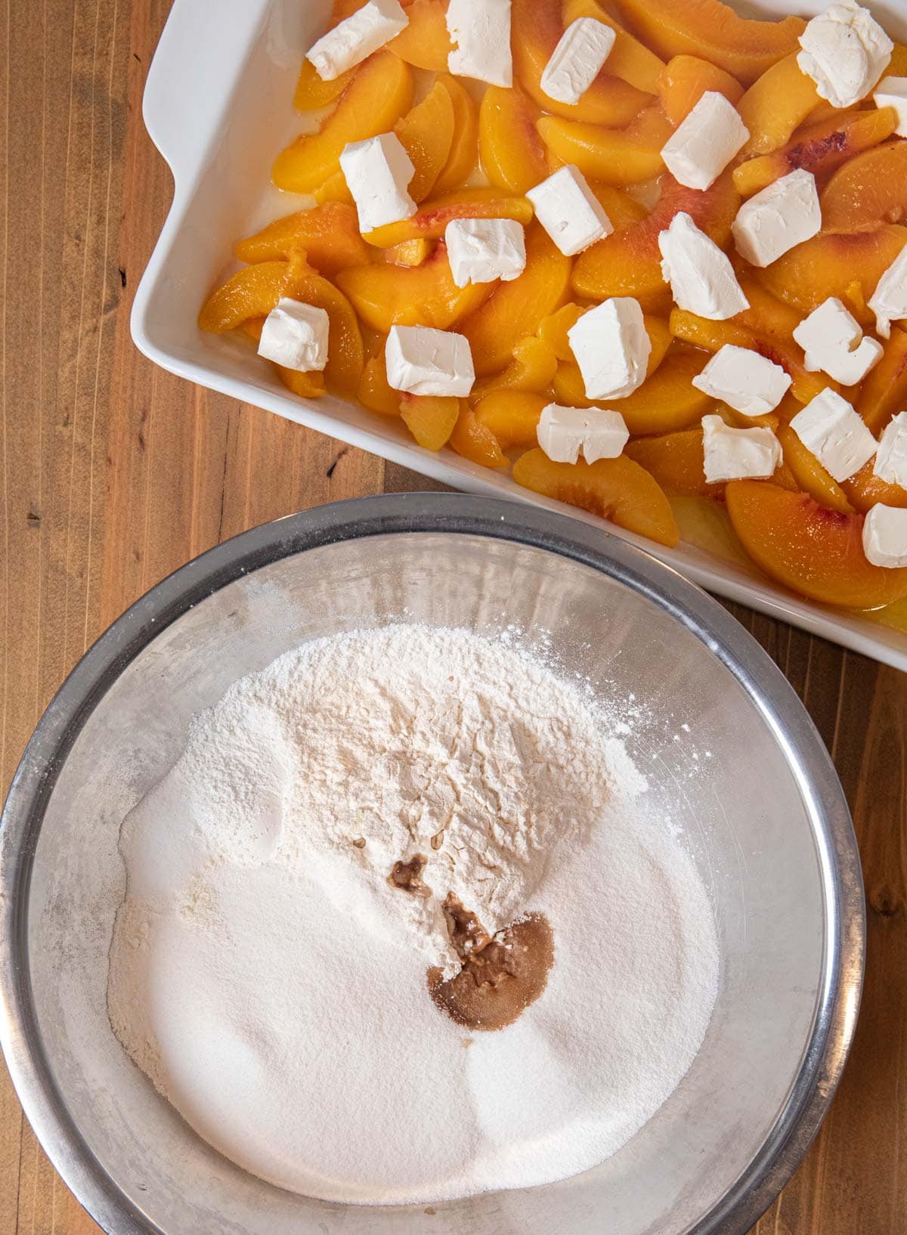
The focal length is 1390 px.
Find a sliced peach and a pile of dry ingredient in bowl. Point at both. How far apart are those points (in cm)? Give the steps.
Sliced peach: pixel (451, 210), depth ≈ 46.6 cm
Pile of dry ingredient in bowl: pixel (409, 927), depth ≈ 43.4 cm
Offset across the image ≈ 23.4 cm
Depth offset = 46.6 - 43.4 = 3.2 cm
Total distance = √(offset across the image² + depth offset²) = √(23.4² + 3.2²) = 23.6 cm
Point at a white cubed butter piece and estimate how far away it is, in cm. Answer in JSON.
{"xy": [700, 272], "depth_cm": 45.1}
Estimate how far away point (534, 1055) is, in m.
0.44
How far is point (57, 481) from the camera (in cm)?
48.9
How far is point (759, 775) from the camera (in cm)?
43.2
